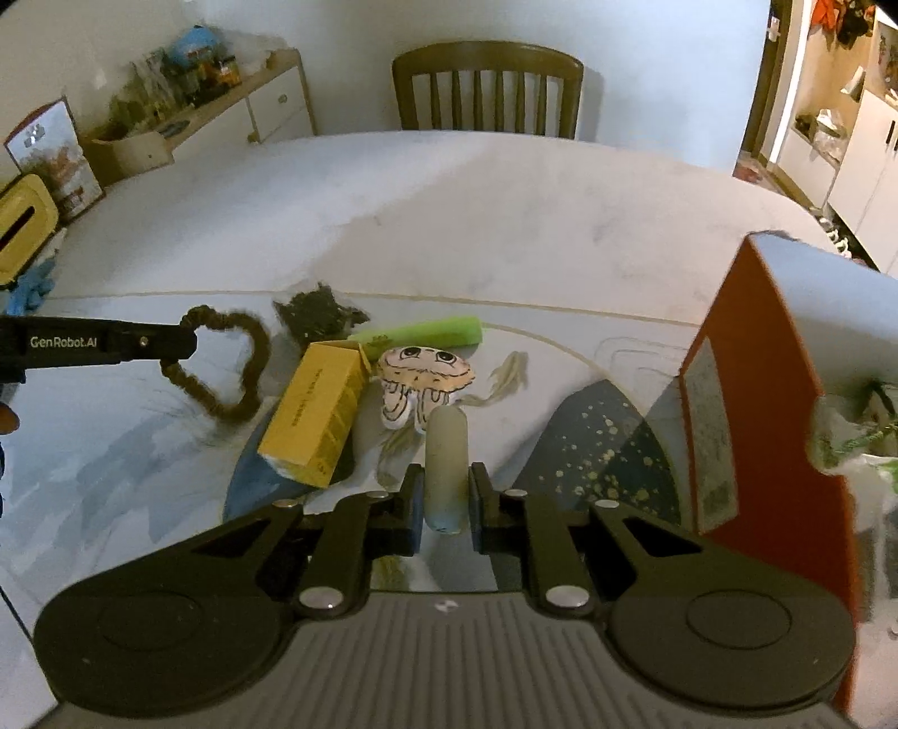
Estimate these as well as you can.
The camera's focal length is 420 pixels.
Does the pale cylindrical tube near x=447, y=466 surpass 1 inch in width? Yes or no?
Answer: No.
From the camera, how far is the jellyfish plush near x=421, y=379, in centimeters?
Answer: Approximately 20.4 centimeters.
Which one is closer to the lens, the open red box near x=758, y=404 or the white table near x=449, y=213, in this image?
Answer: The open red box.
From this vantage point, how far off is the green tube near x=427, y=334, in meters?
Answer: Approximately 0.241 meters.
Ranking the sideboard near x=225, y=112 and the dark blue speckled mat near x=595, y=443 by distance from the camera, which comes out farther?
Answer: The sideboard.
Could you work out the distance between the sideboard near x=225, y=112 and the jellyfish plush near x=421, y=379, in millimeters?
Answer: Approximately 812 millimeters.
